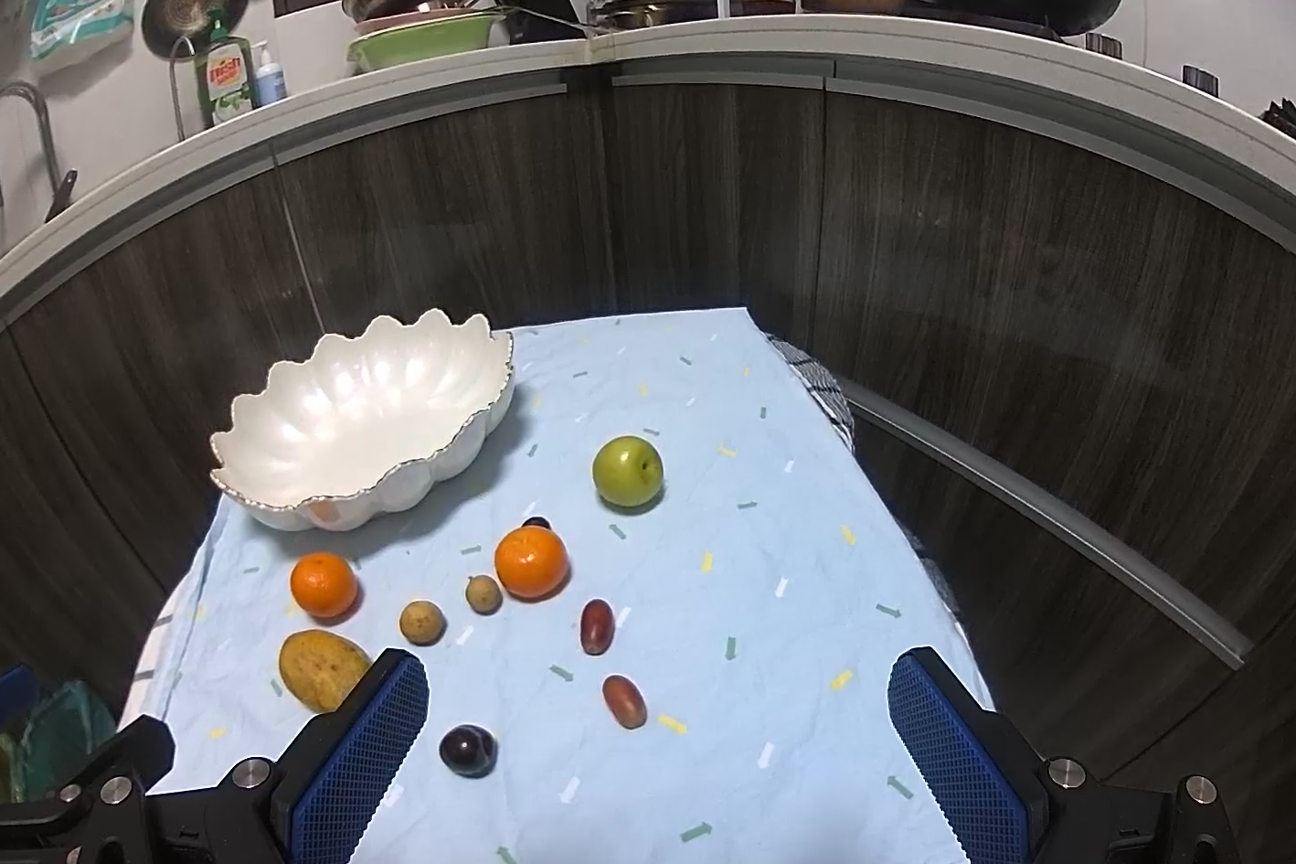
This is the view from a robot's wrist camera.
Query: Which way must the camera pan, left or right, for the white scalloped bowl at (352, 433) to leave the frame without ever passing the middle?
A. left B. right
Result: B
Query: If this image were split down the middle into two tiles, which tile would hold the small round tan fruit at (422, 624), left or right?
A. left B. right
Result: A
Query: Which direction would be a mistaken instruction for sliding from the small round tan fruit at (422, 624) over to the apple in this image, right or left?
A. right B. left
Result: B
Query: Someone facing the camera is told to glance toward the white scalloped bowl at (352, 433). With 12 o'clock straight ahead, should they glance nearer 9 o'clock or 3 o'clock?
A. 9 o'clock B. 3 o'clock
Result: B
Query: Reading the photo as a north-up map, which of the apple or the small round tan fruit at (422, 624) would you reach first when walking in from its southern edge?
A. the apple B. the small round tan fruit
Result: B
